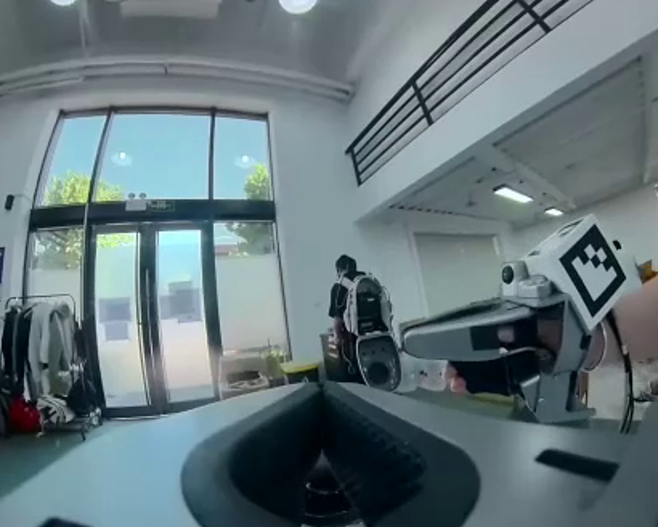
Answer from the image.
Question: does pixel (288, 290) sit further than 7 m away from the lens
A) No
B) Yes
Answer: A

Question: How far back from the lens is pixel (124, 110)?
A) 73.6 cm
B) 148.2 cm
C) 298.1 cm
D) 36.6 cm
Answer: C

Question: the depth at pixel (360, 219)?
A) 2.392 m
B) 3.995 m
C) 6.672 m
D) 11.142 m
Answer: B

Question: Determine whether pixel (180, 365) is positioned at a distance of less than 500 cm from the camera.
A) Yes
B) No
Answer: A

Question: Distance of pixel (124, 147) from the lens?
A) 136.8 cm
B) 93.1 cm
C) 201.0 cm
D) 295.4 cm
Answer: D

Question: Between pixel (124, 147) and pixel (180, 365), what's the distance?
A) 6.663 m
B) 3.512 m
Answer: B

